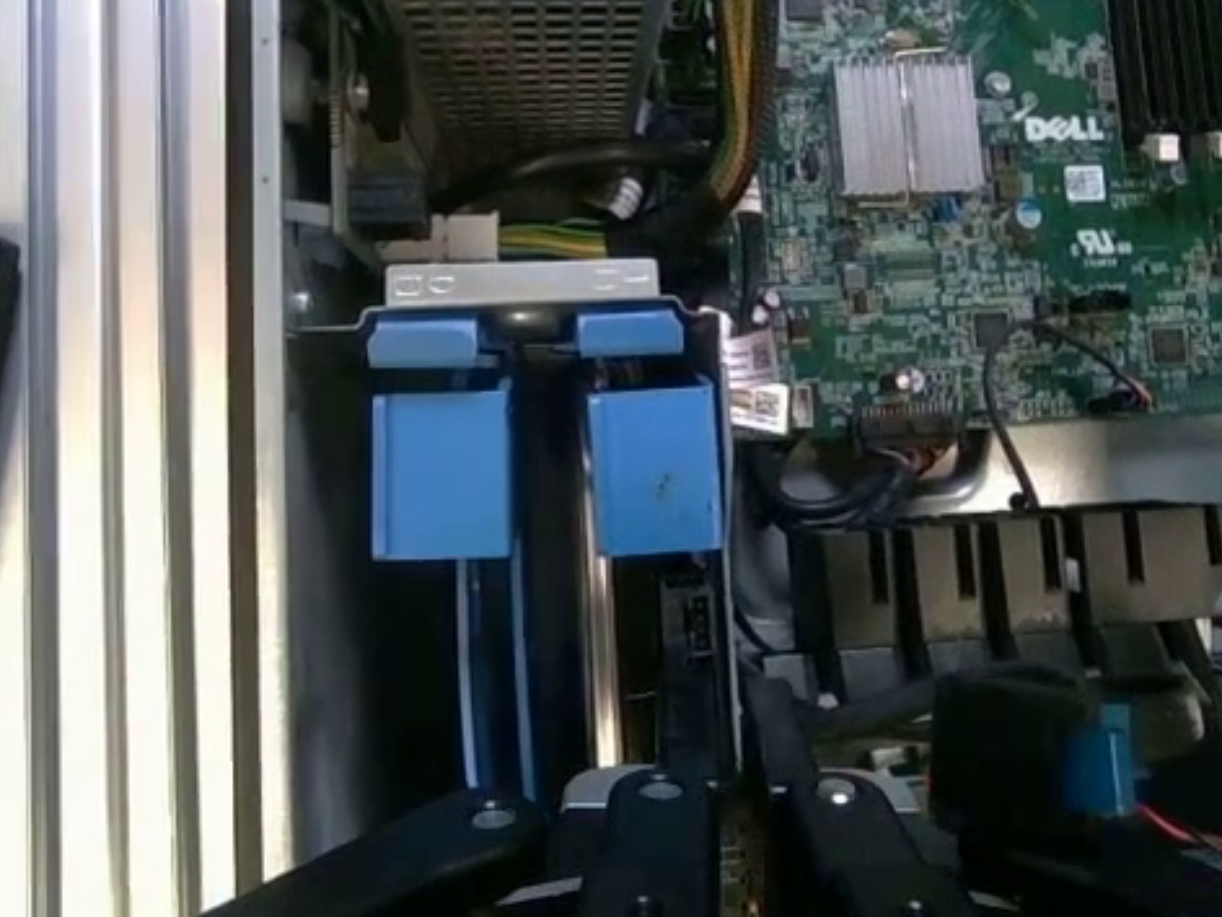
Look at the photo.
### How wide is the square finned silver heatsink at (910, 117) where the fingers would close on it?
About 43 mm.

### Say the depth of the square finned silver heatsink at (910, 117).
About 306 mm.

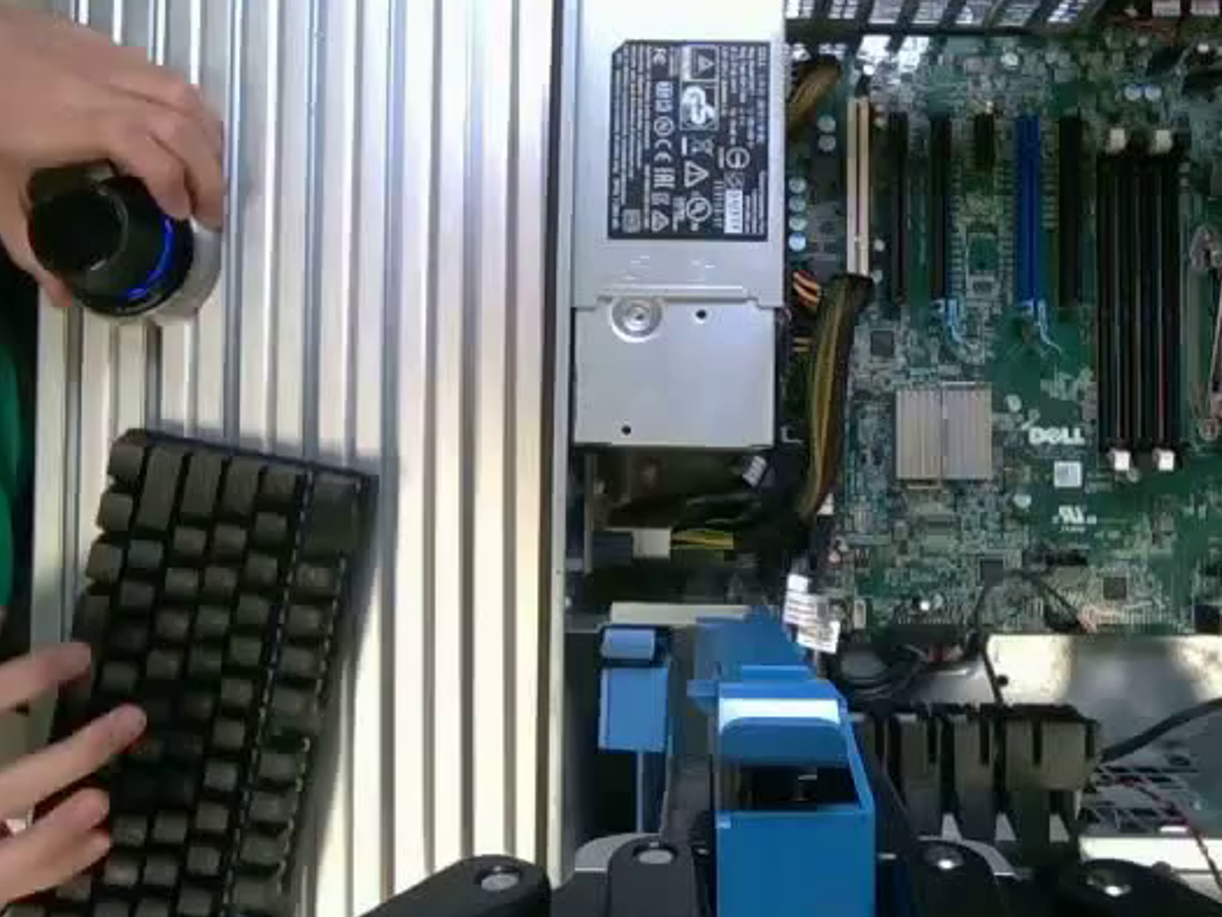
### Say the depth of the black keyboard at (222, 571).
About 415 mm.

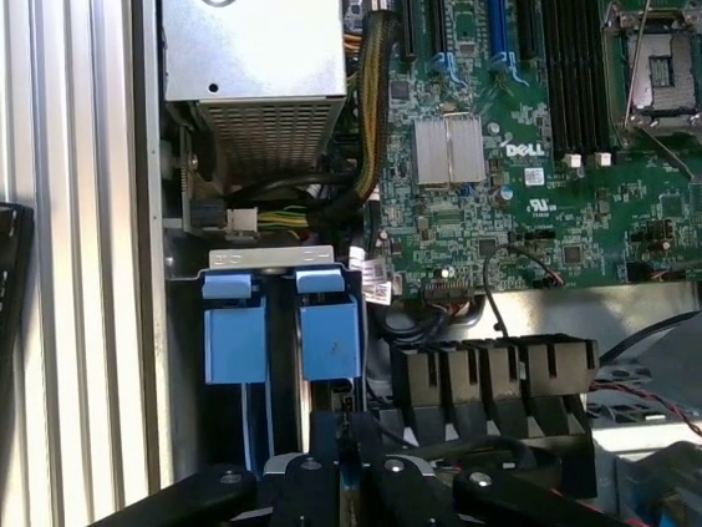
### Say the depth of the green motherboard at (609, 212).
About 321 mm.

